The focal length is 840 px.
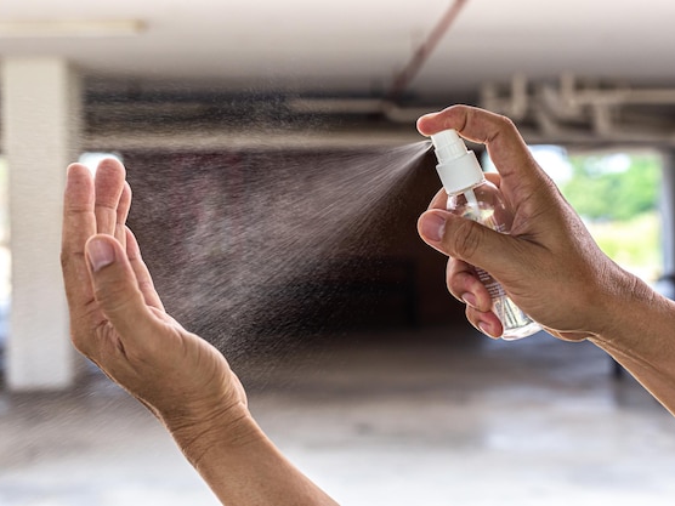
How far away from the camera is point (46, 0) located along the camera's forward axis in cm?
330

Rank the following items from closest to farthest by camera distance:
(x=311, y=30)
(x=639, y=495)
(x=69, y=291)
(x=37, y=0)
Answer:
1. (x=69, y=291)
2. (x=639, y=495)
3. (x=37, y=0)
4. (x=311, y=30)

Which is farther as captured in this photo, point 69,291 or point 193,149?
point 193,149

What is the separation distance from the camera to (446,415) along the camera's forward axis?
13.0 feet

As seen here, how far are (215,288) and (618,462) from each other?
2689 mm

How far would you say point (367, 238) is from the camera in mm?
1035

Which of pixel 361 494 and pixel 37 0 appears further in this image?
pixel 37 0

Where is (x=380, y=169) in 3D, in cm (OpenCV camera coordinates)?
(5, -9, 89)

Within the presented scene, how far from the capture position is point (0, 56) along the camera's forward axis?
4.17 m

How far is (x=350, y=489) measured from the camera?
2801 mm

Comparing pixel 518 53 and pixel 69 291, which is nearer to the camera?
pixel 69 291

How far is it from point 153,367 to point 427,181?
20.1 ft

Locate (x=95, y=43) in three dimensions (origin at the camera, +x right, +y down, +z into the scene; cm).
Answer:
(-113, -98, 392)

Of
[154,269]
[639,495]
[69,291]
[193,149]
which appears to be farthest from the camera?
[639,495]

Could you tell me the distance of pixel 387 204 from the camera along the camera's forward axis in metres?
0.96

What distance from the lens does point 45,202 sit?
2821mm

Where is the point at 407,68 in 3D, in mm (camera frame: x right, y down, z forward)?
(403, -1065, 4831)

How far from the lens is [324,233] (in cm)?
102

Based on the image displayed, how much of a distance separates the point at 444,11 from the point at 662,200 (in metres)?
7.74

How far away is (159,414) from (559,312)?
0.87 feet

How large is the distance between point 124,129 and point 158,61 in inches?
137

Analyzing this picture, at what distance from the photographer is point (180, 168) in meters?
1.04

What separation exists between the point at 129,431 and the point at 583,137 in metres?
3.78
